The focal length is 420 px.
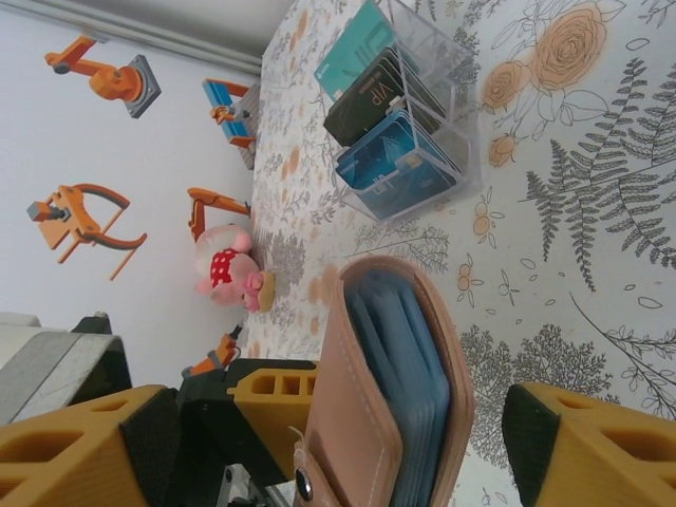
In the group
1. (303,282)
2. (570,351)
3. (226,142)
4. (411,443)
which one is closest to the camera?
(411,443)

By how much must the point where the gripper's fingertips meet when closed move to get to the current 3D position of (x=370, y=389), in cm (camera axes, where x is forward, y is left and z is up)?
(-0.6, -0.6, 0.5)

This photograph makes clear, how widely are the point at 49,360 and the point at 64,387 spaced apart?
0.46 inches

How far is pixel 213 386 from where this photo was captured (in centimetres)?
17.7

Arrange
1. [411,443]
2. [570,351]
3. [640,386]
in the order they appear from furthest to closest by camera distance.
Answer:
[570,351]
[640,386]
[411,443]

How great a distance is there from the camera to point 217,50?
0.845 m

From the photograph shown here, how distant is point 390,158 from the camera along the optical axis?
277 mm

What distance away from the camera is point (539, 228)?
0.211m

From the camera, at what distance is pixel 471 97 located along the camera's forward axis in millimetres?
262

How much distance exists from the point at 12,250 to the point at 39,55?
342 mm

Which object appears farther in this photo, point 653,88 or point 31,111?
point 31,111

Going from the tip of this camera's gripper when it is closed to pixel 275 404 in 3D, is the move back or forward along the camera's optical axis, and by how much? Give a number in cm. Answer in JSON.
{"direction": "forward", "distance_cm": 7.7}

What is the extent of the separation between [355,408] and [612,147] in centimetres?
16.8

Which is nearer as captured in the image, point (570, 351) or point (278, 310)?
point (570, 351)

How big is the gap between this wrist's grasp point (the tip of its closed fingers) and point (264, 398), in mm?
89

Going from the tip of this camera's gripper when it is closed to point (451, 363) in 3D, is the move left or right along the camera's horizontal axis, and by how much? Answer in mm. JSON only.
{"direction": "right", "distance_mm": 23}

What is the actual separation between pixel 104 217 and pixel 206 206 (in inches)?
7.15

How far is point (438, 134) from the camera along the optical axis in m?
0.248

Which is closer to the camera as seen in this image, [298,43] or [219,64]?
[298,43]

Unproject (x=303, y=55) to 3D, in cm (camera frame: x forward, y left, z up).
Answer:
(58.3, 5.0, 27.7)

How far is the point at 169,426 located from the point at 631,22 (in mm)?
231

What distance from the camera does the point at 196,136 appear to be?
83.0cm

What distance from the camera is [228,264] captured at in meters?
0.668

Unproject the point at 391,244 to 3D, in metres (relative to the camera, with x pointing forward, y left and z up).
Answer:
(0.336, -0.042, 0.007)

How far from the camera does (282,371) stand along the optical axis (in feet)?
0.601

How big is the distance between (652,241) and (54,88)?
88.6 centimetres

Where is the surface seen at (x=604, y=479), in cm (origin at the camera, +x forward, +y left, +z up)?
(6.0, -3.8, -3.3)
